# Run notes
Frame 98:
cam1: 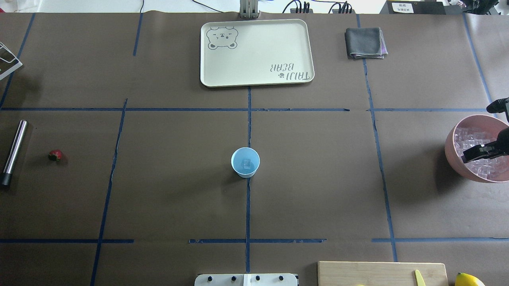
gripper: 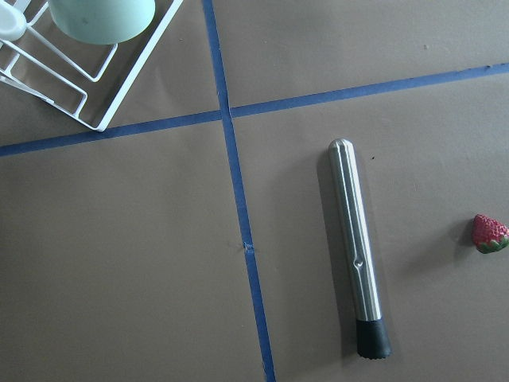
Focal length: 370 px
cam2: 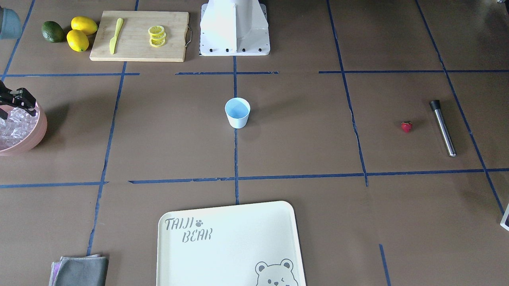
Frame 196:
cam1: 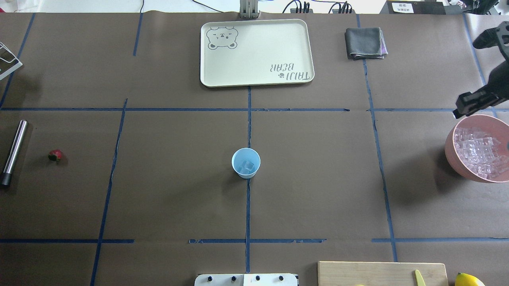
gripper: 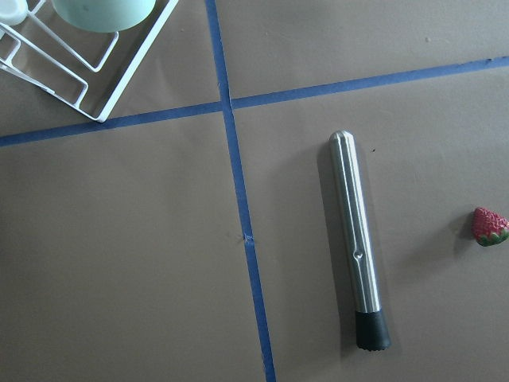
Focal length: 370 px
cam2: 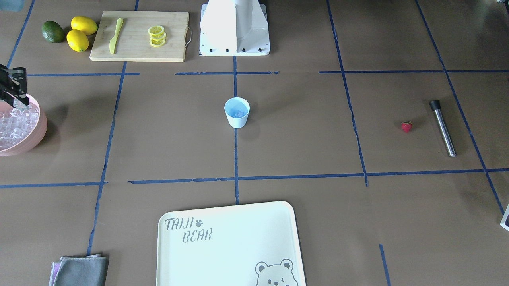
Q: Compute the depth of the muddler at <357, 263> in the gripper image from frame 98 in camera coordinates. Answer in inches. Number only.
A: 13.7
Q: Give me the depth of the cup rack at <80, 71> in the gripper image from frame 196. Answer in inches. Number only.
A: 14.1
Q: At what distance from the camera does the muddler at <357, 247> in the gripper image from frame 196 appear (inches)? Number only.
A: 13.7
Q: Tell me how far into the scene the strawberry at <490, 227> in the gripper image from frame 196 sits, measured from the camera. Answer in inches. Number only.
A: 13.4
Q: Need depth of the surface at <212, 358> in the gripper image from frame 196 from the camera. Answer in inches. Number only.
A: 14.3
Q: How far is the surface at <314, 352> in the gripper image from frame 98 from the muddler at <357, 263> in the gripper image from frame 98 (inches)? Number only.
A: 4.0
